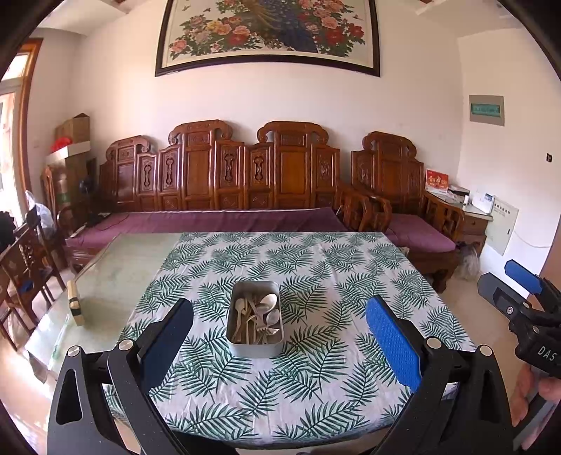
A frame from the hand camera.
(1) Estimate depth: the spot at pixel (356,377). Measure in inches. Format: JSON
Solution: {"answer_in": 14.3}
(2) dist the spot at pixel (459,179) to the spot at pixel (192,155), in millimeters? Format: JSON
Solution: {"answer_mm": 2471}
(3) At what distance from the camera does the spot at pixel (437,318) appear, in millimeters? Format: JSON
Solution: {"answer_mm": 486}
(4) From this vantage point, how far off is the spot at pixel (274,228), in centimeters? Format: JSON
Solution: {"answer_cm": 125.0}
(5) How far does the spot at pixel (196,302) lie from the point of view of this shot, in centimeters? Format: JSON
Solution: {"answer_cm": 55.6}
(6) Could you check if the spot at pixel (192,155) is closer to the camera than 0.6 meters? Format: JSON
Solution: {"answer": false}
